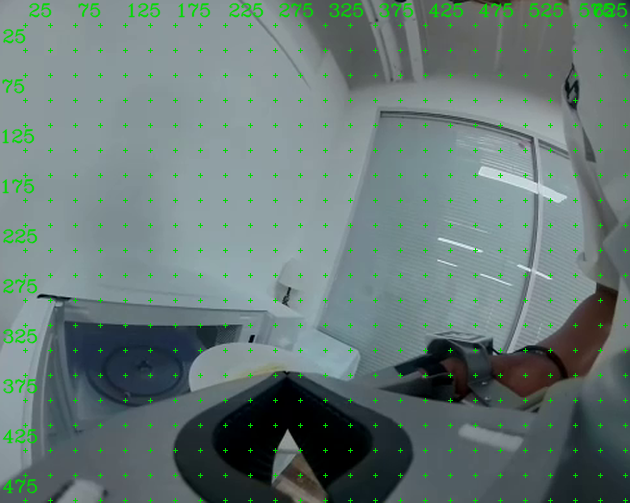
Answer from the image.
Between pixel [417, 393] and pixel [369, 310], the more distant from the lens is pixel [369, 310].
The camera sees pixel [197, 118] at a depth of 0.553 m.
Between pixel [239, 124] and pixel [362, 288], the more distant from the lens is pixel [362, 288].
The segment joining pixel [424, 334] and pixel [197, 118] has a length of 1.399 m.
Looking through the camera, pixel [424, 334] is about 0.941 m away.
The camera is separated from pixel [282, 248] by 1.135 m.
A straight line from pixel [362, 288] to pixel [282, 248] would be 0.526 m long.
